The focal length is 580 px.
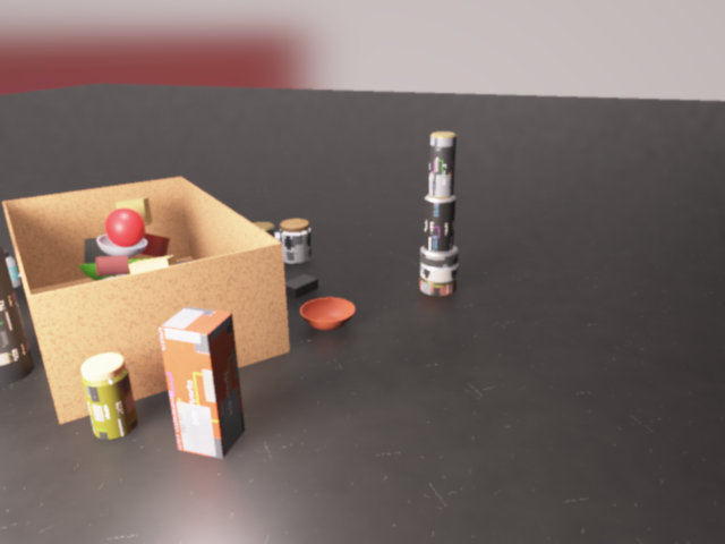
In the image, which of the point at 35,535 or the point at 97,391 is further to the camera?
the point at 97,391

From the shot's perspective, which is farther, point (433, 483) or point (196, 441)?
point (196, 441)

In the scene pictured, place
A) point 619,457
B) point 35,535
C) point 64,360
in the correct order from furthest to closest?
point 64,360 > point 619,457 > point 35,535

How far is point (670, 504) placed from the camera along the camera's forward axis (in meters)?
0.752

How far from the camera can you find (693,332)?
1.167m

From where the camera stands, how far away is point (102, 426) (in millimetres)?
867

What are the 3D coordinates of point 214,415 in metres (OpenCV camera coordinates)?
(-0.205, 0.199, 0.812)

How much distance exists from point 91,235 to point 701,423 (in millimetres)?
1332

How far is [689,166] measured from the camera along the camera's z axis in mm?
2509

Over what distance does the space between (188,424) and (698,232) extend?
155.2 centimetres

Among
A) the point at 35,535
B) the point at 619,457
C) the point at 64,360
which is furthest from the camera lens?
the point at 64,360

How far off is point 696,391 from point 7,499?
41.54 inches

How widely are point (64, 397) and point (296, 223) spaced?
738mm

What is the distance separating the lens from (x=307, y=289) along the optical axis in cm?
135.3

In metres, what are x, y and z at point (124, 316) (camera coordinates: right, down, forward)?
(-0.375, 0.070, 0.920)

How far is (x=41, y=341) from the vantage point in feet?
2.837

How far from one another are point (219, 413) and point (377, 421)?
0.249 meters

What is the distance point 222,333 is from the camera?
31.53 inches

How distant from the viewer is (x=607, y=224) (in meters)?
1.792

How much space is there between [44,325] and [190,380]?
25.0 cm

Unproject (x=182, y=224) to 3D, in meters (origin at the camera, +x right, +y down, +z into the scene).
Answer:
(-0.472, -0.124, 1.538)

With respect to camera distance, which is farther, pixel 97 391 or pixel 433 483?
pixel 97 391

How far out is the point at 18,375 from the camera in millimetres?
1033
